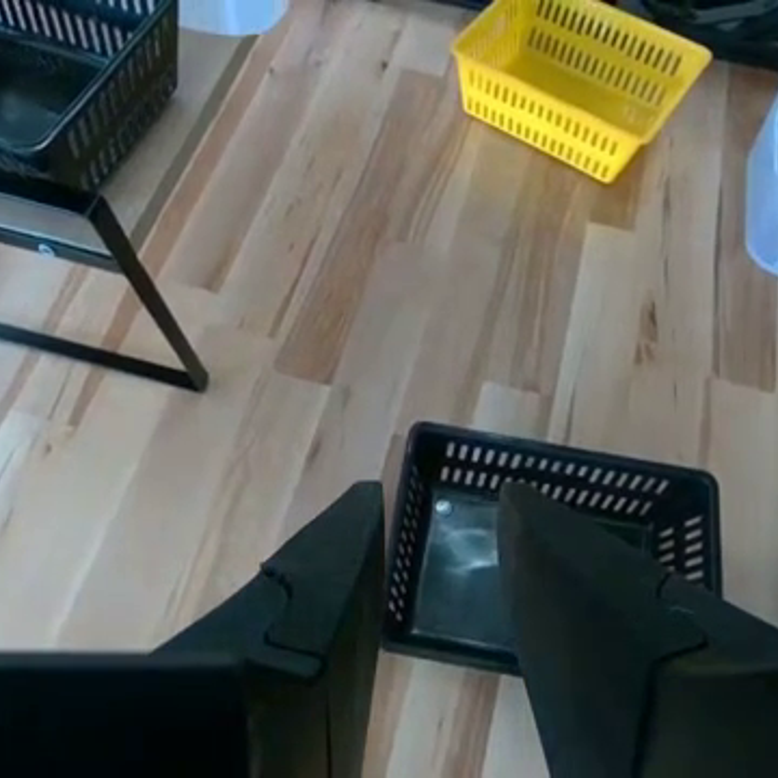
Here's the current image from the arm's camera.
**Question:** Could you work out how far sideways the hand has to go to line up with the black basket at pixel [11, 85] (mm)? Answer in a sentence.
**Answer:** It's 191 mm left.

**Question:** in my own camera frame should I move up or down so I'm pointing straight at the black basket at pixel [11, 85]
Tell me briefly.
**Answer:** Needs to go up.

**Question:** remaining TCP advance to the black basket at pixel [11, 85] (mm)? Tell me briefly.
**Answer:** Around 264 mm forward.

